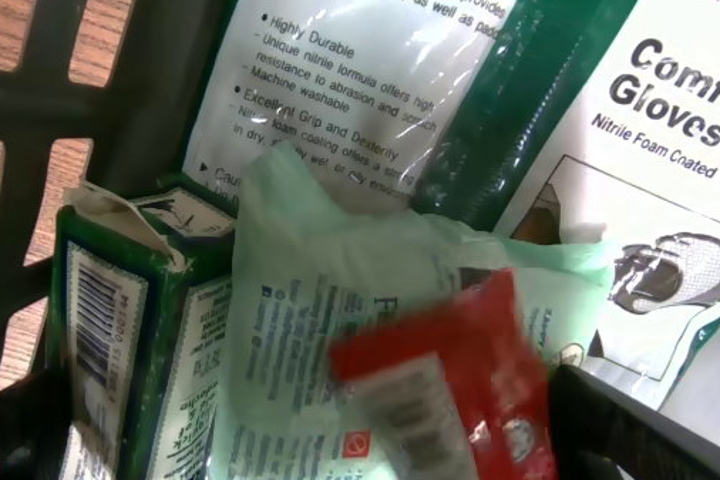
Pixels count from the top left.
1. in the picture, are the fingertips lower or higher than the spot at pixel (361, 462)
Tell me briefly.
The fingertips are higher in the picture.
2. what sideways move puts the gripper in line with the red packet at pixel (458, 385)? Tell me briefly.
Close to 0.024 m right.
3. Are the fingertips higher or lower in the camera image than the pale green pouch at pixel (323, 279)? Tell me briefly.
The fingertips are lower in the camera image.
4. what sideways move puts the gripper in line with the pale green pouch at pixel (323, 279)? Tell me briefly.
Close to 0.003 m right.
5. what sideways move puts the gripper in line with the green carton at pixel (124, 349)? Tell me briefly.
Close to 0.028 m left.
